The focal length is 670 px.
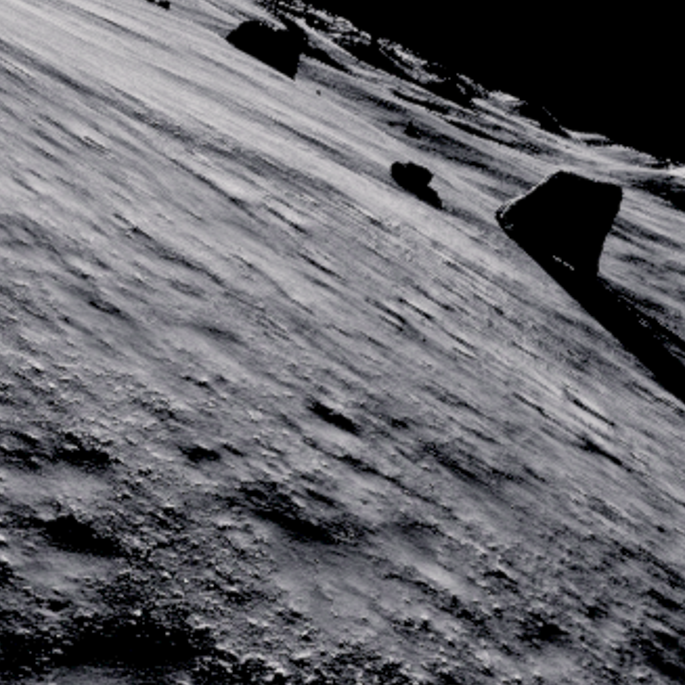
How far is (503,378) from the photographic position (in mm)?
16317

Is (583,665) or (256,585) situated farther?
(583,665)

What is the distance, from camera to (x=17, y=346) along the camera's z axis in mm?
7572

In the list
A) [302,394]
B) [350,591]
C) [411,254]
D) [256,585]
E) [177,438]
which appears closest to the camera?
[256,585]

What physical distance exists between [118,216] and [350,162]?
3002 cm

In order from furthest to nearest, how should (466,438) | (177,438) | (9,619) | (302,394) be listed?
(466,438) → (302,394) → (177,438) → (9,619)

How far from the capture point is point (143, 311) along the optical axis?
9701 mm

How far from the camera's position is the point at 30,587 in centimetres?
510

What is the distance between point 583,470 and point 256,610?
970 cm

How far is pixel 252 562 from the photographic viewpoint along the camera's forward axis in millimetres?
6463

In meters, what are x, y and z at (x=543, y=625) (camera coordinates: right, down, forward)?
(2.59, 3.64, 8.00)

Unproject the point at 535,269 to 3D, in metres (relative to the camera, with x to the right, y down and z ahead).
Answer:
(11.38, -4.05, 39.59)

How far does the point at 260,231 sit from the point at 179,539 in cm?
1075

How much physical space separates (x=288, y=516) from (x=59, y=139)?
1012 cm

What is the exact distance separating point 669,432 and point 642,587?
13.3 metres

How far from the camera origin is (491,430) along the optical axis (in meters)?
12.8

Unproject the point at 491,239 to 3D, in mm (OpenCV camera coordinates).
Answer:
(8971, -5819, 40692)

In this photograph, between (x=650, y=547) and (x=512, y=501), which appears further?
(x=650, y=547)

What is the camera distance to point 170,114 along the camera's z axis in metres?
23.9

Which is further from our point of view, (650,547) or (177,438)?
(650,547)

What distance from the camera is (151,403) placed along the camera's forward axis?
7.91m

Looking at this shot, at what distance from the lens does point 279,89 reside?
64.2m

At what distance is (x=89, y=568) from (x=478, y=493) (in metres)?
6.39
